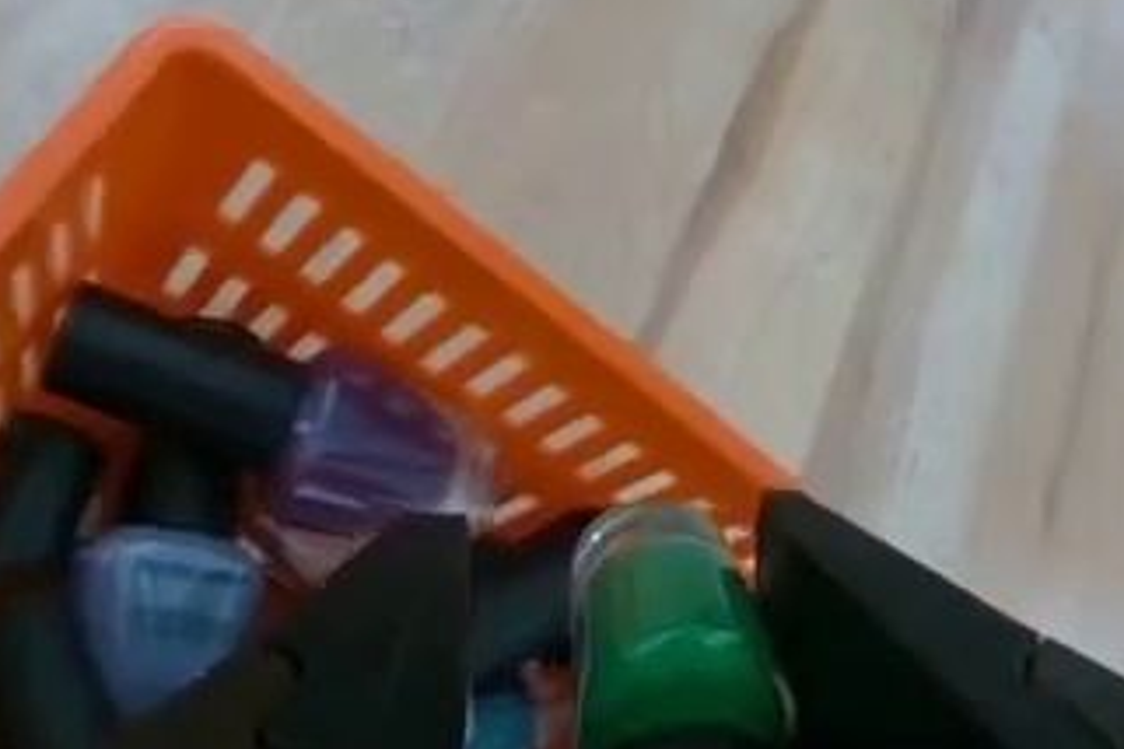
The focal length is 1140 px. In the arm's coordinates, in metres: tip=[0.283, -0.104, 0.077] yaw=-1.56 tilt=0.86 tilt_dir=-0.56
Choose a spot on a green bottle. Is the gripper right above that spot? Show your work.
Green bottle: at (670, 642)
Spot straight below the gripper: (608, 532)
Error right in the picture ~ -0.010 m (measured parallel to the ground, though from here the point appears right of the landing spot)
Error up in the picture ~ -0.012 m
Picture right, in the arm's axes = (cos(yaw), sin(yaw)) = (cos(-1.56), sin(-1.56)) = (0.011, -1.000)
Picture up, in the arm's axes = (-sin(yaw), cos(yaw)) = (1.000, 0.011)
Move = error right * picture right + error up * picture up = -0.010 * (0.011, -1.000) + (-0.012) * (1.000, 0.011) = (-0.012, 0.010) m
Target = tip + move = (0.283, -0.104) + (-0.012, 0.010) = (0.271, -0.094) m
Distance to move = sqrt((-0.012)**2 + 0.010**2) = 0.016 m
Lined up (within 0.02 m)? 0.016 < 0.02, so yes
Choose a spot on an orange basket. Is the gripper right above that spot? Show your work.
Orange basket: at (201, 197)
Spot straight below the gripper: (608, 532)
Error right in the picture ~ -0.031 m
Error up in the picture ~ 0.045 m
Picture right, in the arm's axes = (cos(yaw), sin(yaw)) = (cos(-1.56), sin(-1.56)) = (0.011, -1.000)
Picture up, in the arm's axes = (-sin(yaw), cos(yaw)) = (1.000, 0.011)
Move = error right * picture right + error up * picture up = -0.031 * (0.011, -1.000) + 0.045 * (1.000, 0.011) = (0.045, 0.031) m
Target = tip + move = (0.283, -0.104) + (0.045, 0.031) = (0.328, -0.073) m
Distance to move = sqrt(0.045**2 + 0.031**2) = 0.055 m
Lined up (within 0.02 m)? 0.055 >= 0.02, so no
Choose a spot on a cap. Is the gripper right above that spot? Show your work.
Cap: at (169, 372)
Spot straight below the gripper: (608, 532)
Error right in the picture ~ -0.030 m
Error up in the picture ~ 0.025 m
Picture right, in the arm's axes = (cos(yaw), sin(yaw)) = (cos(-1.56), sin(-1.56)) = (0.011, -1.000)
Picture up, in the arm's axes = (-sin(yaw), cos(yaw)) = (1.000, 0.011)
Move = error right * picture right + error up * picture up = -0.030 * (0.011, -1.000) + 0.025 * (1.000, 0.011) = (0.025, 0.030) m
Target = tip + move = (0.283, -0.104) + (0.025, 0.030) = (0.308, -0.074) m
Distance to move = sqrt(0.025**2 + 0.030**2) = 0.039 m
Lined up (within 0.02 m)? 0.039 >= 0.02, so no
